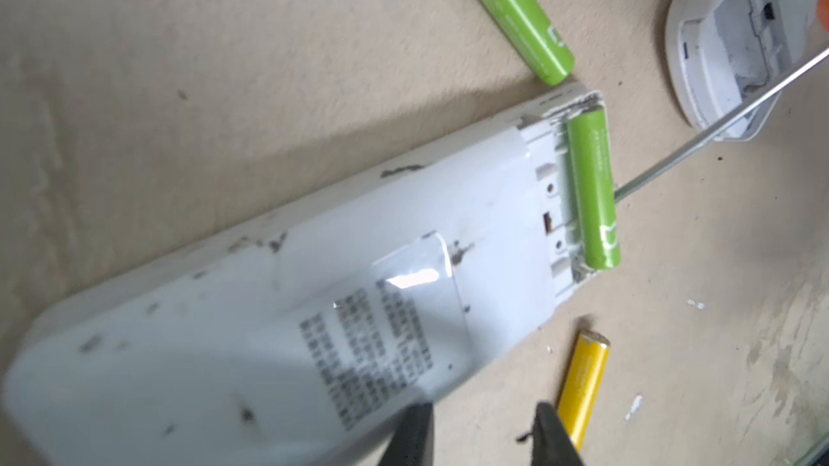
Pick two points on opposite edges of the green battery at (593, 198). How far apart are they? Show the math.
True size ≈ 4.1 cm
Edges: (585, 112), (601, 270)
Size in pixels = √((601 - 585)² + (270 - 112)²) = 159 px
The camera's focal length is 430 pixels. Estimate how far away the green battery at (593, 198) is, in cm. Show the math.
Distance = focal length · true size / size in pixels = 430 · 4.1 / 159 = 11.1 cm
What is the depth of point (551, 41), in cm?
10.8
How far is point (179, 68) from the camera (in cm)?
7.5
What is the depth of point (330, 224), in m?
0.079
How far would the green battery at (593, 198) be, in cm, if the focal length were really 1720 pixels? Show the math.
Distance = focal length · true size / size in pixels = 1720 · 4.1 / 159 = 44.4 cm
